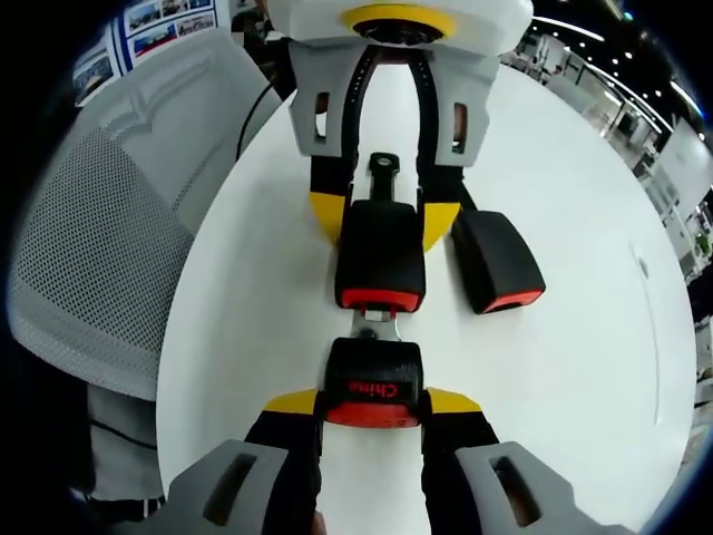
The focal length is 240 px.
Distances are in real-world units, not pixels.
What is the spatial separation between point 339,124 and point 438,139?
2.03 inches

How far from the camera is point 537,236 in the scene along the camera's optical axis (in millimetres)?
190

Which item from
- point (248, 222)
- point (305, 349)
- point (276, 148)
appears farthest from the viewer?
point (276, 148)

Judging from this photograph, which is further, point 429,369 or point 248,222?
point 248,222

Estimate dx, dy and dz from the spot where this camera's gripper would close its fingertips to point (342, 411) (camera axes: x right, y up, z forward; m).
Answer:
(-0.015, -0.004, -0.024)

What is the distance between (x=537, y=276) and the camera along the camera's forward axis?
5.15 inches

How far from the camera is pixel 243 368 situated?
5.32 inches

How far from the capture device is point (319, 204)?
0.14 meters

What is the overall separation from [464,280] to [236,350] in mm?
171

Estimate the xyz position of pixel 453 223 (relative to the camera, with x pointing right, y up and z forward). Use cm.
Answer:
(6.8, 4.1, 16.8)

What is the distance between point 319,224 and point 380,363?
0.12m

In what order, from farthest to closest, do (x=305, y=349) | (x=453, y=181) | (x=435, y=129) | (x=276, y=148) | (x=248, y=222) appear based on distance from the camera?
1. (x=276, y=148)
2. (x=248, y=222)
3. (x=305, y=349)
4. (x=453, y=181)
5. (x=435, y=129)

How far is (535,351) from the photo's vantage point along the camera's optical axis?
14.2 cm

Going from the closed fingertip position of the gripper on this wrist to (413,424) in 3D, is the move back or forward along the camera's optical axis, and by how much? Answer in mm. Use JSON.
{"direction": "back", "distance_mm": 24}

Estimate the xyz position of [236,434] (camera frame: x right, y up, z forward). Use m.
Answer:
(-0.085, -0.104, 0.115)

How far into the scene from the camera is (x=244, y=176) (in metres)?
0.21

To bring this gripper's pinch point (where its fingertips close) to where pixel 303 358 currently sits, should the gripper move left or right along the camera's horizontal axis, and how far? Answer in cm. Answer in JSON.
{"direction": "left", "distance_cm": 4.2}

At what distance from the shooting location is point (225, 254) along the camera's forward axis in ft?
0.56

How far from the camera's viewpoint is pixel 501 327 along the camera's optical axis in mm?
151

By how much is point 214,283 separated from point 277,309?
6.2cm

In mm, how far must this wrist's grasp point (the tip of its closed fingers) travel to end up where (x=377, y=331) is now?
35

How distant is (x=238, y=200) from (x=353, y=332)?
167 millimetres

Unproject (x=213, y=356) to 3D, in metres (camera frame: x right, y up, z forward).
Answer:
(-0.107, -0.056, 0.137)

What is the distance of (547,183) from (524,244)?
0.632 ft

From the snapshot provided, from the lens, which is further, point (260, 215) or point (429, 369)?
point (260, 215)

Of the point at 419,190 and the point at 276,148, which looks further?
the point at 276,148

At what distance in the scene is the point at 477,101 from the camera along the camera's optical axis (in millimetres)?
84
